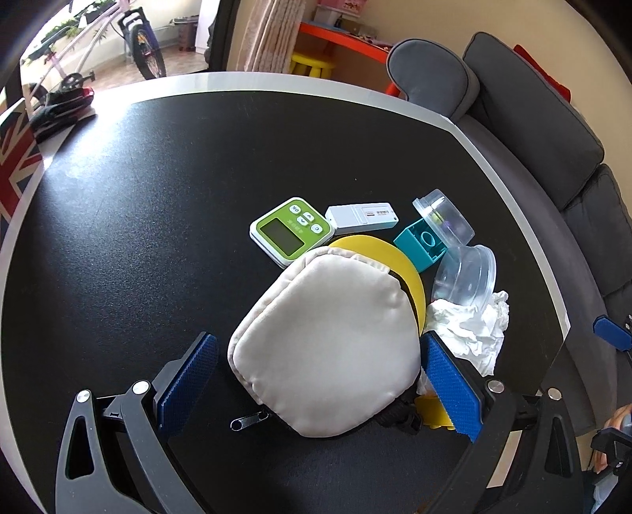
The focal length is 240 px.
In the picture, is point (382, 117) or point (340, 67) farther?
point (340, 67)

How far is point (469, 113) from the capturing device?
0.748 m

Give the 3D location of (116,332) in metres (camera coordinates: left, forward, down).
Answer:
(0.111, 0.096, 0.035)

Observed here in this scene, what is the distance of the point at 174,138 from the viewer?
17.0cm

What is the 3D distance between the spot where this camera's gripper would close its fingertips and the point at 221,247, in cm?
7.6

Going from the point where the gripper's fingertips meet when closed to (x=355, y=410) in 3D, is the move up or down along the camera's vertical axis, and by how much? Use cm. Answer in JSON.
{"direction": "down", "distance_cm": 2.8}

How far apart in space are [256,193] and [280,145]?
68mm

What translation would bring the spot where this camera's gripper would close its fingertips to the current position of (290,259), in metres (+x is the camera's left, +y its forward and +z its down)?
(0.016, 0.010, -0.040)

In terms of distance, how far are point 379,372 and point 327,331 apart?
0.029m

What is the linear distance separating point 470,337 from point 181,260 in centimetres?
16.9

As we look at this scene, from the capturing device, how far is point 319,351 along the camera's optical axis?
0.094 metres

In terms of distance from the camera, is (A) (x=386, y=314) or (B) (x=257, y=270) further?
(B) (x=257, y=270)

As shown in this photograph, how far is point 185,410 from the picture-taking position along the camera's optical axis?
0.234 feet

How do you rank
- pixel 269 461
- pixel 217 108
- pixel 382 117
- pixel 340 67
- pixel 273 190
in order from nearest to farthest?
pixel 269 461 < pixel 273 190 < pixel 217 108 < pixel 382 117 < pixel 340 67

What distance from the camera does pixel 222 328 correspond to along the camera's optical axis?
0.388 ft

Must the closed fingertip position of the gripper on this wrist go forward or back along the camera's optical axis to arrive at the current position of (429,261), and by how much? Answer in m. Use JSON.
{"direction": "forward", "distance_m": 0.025}

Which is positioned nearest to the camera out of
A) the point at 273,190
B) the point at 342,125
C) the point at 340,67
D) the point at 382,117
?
the point at 273,190

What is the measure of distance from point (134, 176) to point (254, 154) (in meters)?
0.103

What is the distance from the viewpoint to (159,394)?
0.062 m

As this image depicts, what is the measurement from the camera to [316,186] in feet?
0.610

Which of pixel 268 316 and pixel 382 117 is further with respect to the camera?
pixel 382 117

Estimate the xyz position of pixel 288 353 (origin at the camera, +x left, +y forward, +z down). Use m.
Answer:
(0.012, 0.094, 0.034)

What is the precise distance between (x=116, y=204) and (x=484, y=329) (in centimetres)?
25.6

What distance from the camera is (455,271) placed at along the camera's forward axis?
0.132 meters

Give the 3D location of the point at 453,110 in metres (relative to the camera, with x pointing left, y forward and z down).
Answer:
(-0.334, 0.444, -0.392)

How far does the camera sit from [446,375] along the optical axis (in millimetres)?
80

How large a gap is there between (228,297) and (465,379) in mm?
120
